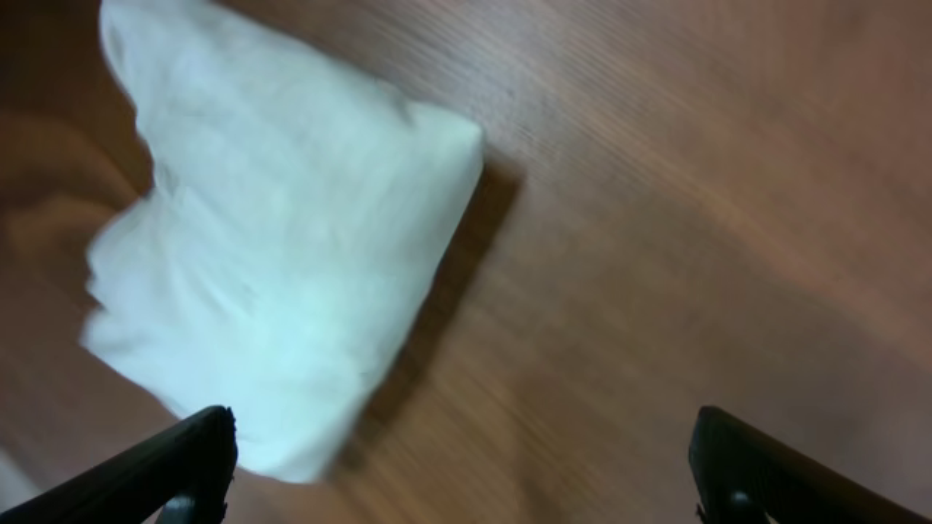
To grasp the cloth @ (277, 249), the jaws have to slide left.
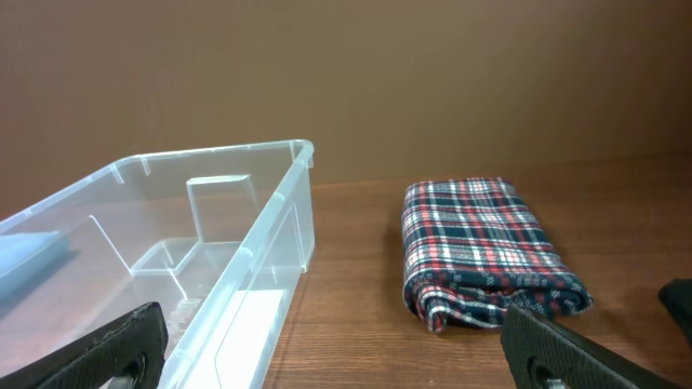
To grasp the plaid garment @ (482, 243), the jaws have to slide right.
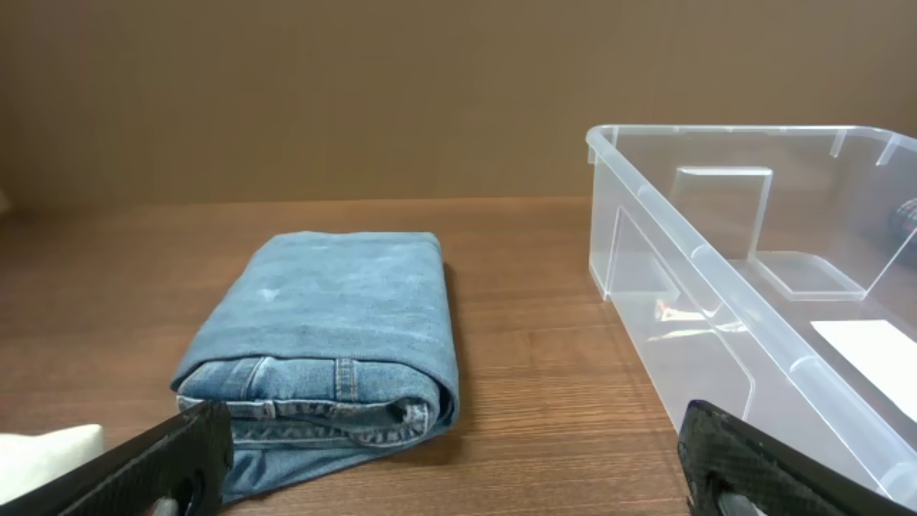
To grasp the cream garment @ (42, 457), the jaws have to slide left.
